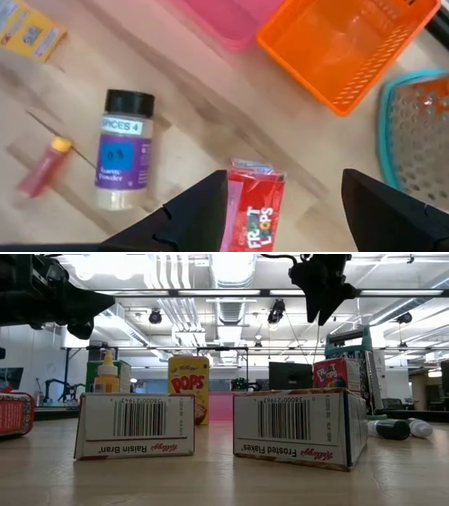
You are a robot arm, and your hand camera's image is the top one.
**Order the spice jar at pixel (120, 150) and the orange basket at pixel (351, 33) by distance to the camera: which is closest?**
spice jar

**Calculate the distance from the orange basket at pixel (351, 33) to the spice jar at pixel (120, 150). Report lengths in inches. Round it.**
11

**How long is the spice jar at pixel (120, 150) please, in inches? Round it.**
4

